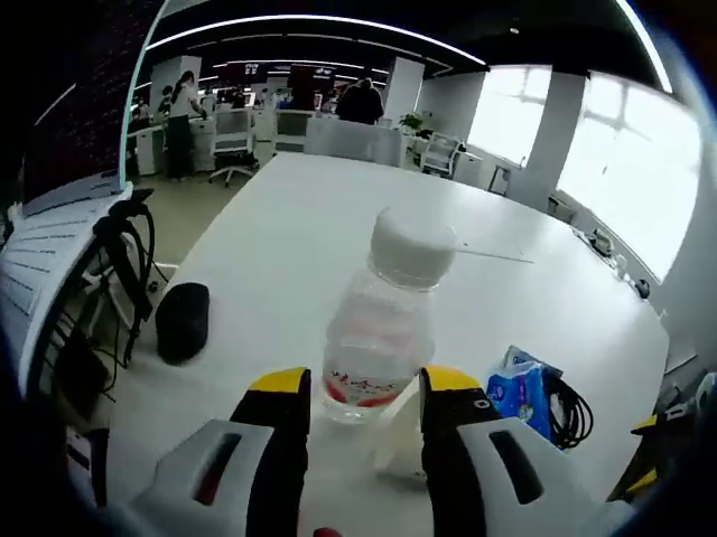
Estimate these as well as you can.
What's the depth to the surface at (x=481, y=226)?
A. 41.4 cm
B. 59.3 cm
B.
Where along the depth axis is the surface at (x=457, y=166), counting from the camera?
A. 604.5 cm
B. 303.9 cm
B.
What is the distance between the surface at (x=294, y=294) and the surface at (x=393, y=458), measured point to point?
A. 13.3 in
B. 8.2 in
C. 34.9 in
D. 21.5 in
B.
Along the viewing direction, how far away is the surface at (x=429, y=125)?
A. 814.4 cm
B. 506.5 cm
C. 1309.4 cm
B.
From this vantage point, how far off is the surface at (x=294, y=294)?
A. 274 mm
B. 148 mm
A.
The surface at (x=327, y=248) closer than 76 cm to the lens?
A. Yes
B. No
A.
